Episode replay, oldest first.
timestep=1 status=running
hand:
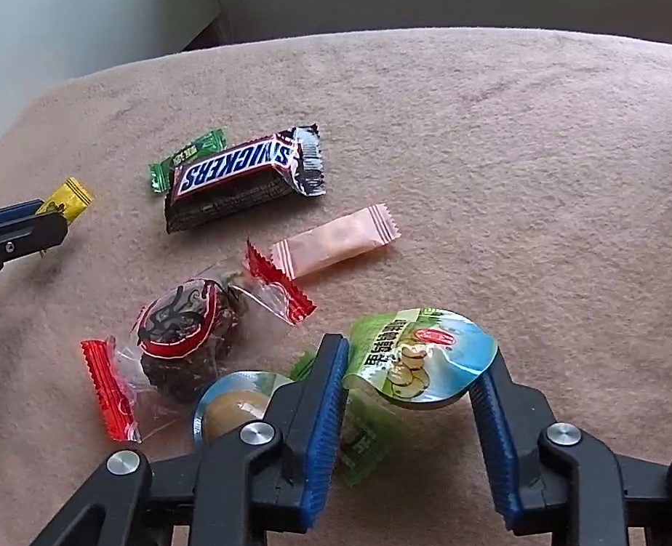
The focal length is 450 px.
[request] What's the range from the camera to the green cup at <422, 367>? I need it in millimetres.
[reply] Roughly 101 millimeters.
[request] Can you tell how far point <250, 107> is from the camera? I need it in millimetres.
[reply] Roughly 250 millimeters.
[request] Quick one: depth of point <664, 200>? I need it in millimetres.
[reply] Roughly 141 millimeters.
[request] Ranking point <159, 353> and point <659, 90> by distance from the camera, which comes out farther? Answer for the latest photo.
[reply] Point <659, 90>.
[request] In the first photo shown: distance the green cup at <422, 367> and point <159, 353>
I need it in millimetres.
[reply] Roughly 83 millimeters.
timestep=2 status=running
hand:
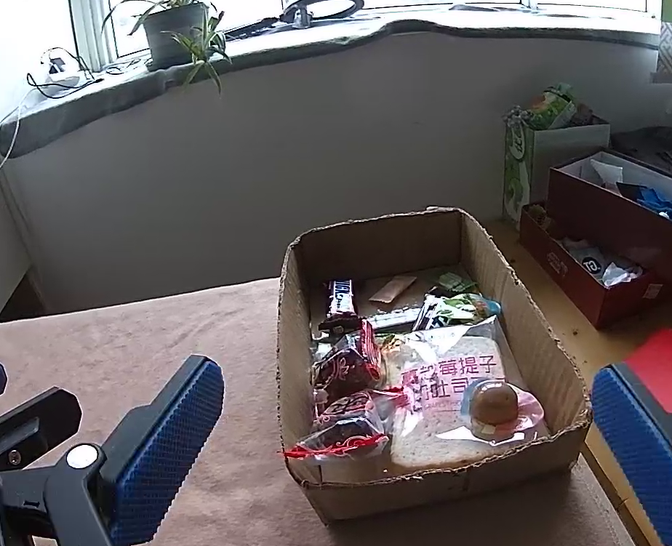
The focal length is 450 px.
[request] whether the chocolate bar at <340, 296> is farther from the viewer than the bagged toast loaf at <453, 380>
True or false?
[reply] True.
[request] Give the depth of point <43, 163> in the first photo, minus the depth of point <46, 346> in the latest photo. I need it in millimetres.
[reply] -122 millimeters.
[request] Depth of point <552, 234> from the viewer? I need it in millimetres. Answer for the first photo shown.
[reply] Roughly 149 millimeters.
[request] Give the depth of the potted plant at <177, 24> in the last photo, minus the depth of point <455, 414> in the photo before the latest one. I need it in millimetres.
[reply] 591 millimeters.
